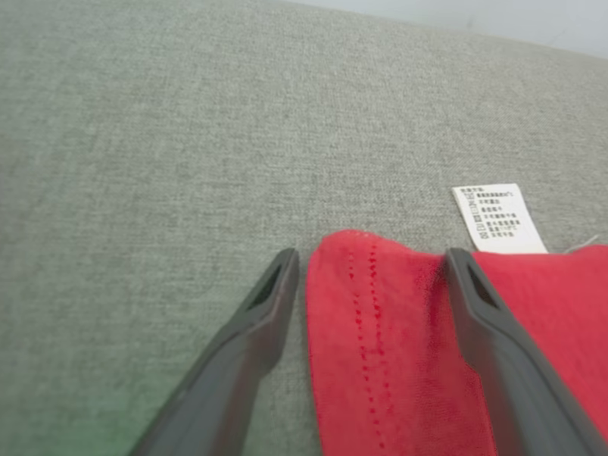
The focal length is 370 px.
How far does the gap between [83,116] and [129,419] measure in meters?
0.085

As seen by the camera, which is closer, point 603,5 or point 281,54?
point 281,54

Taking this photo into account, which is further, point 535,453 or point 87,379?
point 87,379

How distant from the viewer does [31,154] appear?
10.7 cm

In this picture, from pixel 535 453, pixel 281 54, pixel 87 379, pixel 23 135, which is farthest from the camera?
pixel 281 54

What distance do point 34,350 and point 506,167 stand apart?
0.452ft

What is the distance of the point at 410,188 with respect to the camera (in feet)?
0.365

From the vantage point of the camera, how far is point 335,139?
0.120 metres

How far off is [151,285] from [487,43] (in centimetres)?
19.0

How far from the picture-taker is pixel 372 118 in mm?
128

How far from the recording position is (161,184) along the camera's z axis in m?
0.104

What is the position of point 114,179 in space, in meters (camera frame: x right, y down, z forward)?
(-0.049, -0.013, 0.105)

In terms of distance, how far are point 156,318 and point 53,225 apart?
0.035 metres

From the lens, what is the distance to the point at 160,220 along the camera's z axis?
0.099 meters

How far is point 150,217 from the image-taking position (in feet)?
0.324

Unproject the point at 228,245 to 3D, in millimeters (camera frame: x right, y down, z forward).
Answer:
(-18, 4, 96)

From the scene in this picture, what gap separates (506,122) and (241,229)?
111 millimetres

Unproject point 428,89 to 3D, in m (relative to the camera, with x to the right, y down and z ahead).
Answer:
(0.050, -0.056, 0.142)

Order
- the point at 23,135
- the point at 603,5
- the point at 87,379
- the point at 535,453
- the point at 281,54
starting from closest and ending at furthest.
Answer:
the point at 535,453
the point at 87,379
the point at 23,135
the point at 281,54
the point at 603,5

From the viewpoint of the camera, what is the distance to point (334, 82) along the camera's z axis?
0.451 feet

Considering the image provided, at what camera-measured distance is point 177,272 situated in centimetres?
9.1

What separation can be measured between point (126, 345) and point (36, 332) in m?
0.018

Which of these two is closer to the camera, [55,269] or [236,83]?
[55,269]
